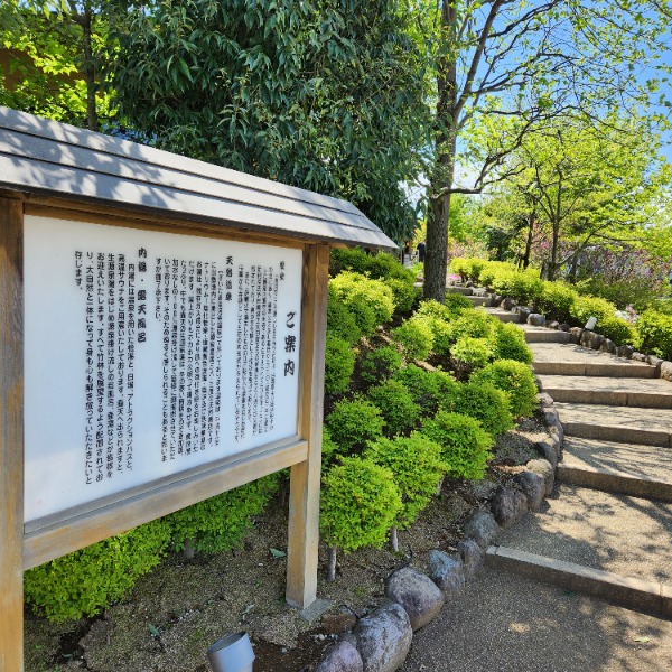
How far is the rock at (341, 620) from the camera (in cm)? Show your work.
Edges: (320, 620), (357, 620)
Actual size: about 23.4 cm
Apparent size = 357 - 320 = 37 px
Focal length: about 510 px
Depth = focal length * actual size / apparent size = 510 * 23.4 / 37 = 322.5 cm
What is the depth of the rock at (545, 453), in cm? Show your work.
Edges: (535, 444), (557, 463)
Actual size: about 34.0 cm
Apparent size = sqrt((557 - 535)^2 + (463 - 444)^2) = 29 px
Depth = focal length * actual size / apparent size = 510 * 34.0 / 29 = 597.9 cm
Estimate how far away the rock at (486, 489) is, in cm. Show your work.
Edges: (469, 488), (497, 488)
Actual size: about 28.3 cm
Apparent size = 497 - 469 = 28 px
Depth = focal length * actual size / apparent size = 510 * 28.3 / 28 = 515.5 cm
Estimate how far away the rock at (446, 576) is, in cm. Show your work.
Edges: (446, 552), (446, 597)
Actual size: about 34.6 cm
Apparent size = 597 - 552 = 45 px
Depth = focal length * actual size / apparent size = 510 * 34.6 / 45 = 392.1 cm
